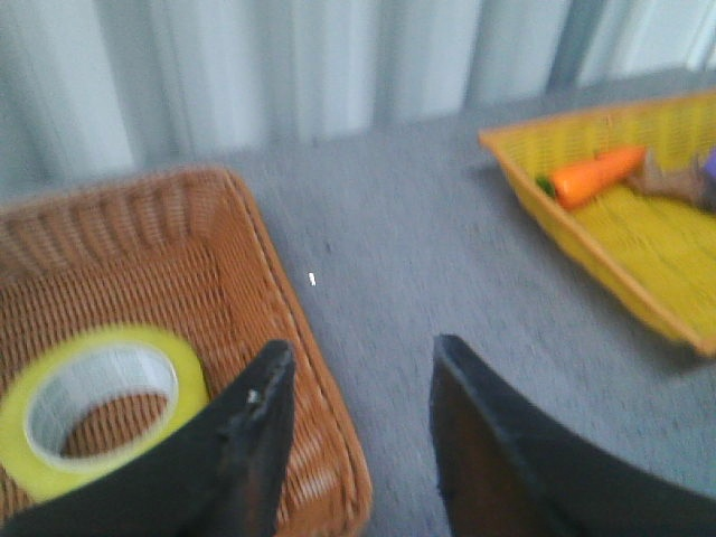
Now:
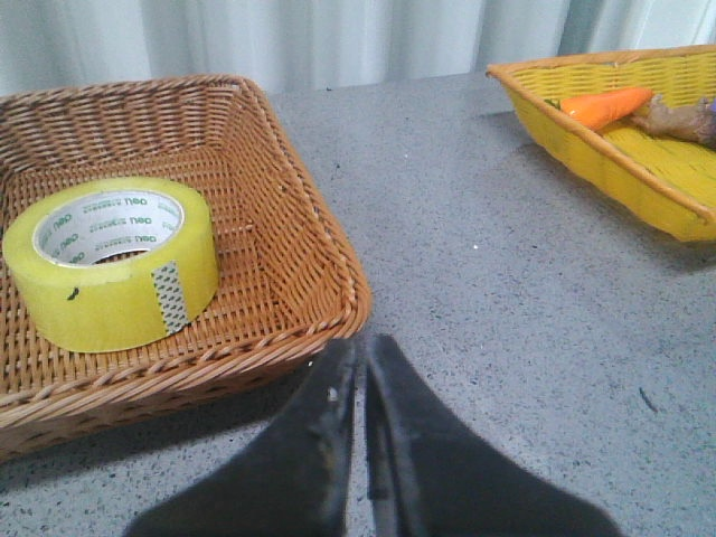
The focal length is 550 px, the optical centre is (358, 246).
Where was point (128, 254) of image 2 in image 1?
[123, 402]
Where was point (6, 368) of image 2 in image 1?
out of view
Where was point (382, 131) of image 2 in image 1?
[371, 197]
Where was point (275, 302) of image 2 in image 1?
hidden
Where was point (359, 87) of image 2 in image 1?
[346, 136]
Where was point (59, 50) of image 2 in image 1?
[31, 122]
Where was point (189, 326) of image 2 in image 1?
hidden
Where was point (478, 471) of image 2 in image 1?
on the gripper
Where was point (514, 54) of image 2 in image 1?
[502, 81]
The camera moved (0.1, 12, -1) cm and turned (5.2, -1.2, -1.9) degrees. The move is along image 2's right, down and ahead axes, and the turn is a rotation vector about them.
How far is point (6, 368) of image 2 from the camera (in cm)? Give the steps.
In image 1: out of view, so can't triangulate
Estimated depth ~ 29.3 cm
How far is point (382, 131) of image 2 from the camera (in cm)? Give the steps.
In image 1: (371, 197)
Lens distortion: small
Corrected for the turn = (371, 197) rotated by (-5.2, 1.2, 1.9) degrees = (383, 248)
Shift in y = 248 - 131 = 117 px
Pixels from centre = 248 - 246 = 2 px
Depth = (focal length * move down - pixels from centre * move ahead) / shift = (550 * 12 - 2 * (-1)) / 117 = (6600 - (-2)) / 117 = 6602 / 117 = 56.4 cm
